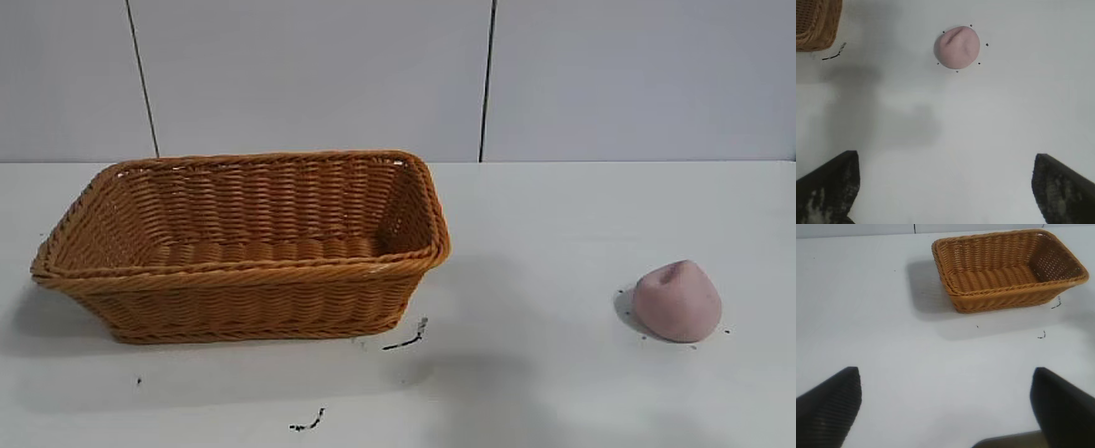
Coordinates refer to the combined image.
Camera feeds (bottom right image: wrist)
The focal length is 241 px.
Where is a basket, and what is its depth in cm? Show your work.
Position in the image: (1006, 299)
Edges: (940, 277), (1079, 261)
Apparent size = sqrt((1079 - 940)^2 + (277 - 261)^2) = 140 px
Actual size: about 25.6 cm
Distance = focal length * actual size / apparent size = 241 * 25.6 / 140 = 44.1 cm
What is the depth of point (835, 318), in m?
0.438
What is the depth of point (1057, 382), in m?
0.102
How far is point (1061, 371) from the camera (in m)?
0.394
